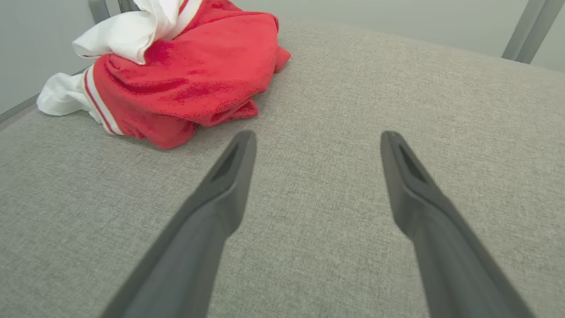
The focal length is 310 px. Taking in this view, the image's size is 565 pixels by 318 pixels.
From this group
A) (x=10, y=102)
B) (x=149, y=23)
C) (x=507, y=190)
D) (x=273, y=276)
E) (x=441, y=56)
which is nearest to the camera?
(x=273, y=276)

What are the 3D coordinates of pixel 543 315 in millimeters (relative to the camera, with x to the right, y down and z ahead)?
(139, 84, 159)

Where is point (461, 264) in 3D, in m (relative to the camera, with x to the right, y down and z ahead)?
(0.036, 0.021, 0.062)

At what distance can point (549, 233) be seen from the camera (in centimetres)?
18.7

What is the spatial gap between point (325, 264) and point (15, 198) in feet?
0.671

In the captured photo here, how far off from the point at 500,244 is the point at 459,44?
631 millimetres

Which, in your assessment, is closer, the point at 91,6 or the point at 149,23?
the point at 149,23

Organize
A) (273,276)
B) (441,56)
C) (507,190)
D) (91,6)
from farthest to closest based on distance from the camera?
(91,6)
(441,56)
(507,190)
(273,276)

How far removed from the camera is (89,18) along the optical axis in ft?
2.592

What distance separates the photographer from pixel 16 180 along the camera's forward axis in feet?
0.738

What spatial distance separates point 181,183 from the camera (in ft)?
0.715

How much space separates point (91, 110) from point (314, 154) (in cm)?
18.0

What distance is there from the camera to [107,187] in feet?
0.713

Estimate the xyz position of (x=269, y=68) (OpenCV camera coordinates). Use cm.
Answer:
(-1.1, -7.7, 26.1)

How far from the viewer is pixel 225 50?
0.834ft

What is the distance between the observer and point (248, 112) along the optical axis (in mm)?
252

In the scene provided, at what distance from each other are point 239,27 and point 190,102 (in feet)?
0.400

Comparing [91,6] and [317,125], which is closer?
[317,125]

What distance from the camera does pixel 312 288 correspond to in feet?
0.570

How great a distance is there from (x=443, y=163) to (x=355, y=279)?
11.4 centimetres

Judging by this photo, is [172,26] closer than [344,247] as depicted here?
No

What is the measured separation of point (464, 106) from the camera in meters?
0.278

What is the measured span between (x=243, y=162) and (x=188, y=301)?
0.125 feet
